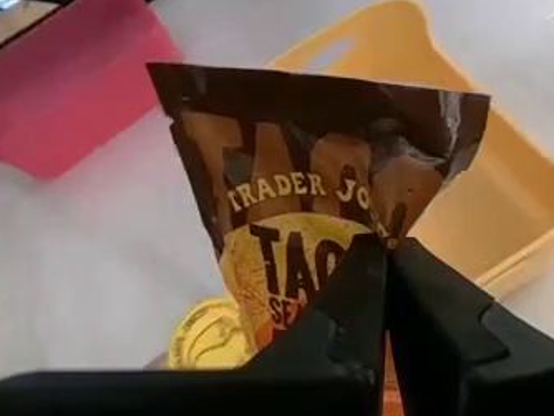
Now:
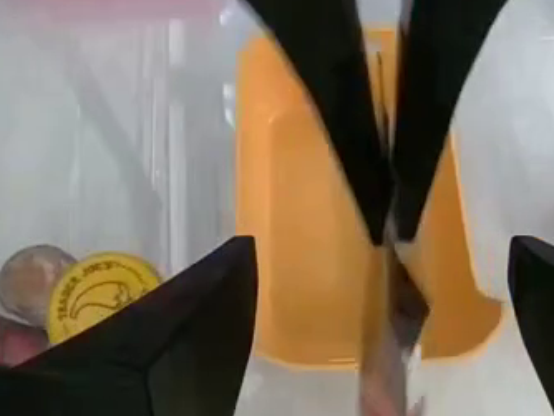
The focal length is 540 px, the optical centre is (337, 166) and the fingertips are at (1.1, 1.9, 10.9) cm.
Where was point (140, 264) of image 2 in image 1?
[223, 298]
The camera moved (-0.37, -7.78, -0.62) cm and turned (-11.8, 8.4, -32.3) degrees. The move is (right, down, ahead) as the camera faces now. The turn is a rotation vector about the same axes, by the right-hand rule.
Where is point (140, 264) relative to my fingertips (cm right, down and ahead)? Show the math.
In image 1: (223, 298)
Lens distortion: small
With the camera's turn undone = (223, 298) rotated by (11.8, -8.4, 32.3) degrees = (119, 88)
Shift in y = 88 − 264 = -176 px
Pixels from centre = 88 − 166 = -78 px
Depth = (focal length × move down − pixels from centre × move ahead) ÷ shift = (540 × (-7.78) − (-78) × (-0.62)) ÷ (-176) = (-4201.2 − 48.36) ÷ (-176) = -4249.56 ÷ (-176) = 24.1 cm
Right of the camera = (x − centre x) × depth ÷ focal length = (140 − 337) × 24.1 ÷ 540 = -8.8 cm
Down from the camera = (y − centre y) × depth ÷ focal length = (264 − 166) × 24.1 ÷ 540 = 4.4 cm
Offset = (right, down, depth) − fingertips = (-8.8, 4.4, 24.1) − (1.1, 1.9, 10.9) = (-9.9, 2.5, 13.2) cm
Would closing now pinch that exact spot? no
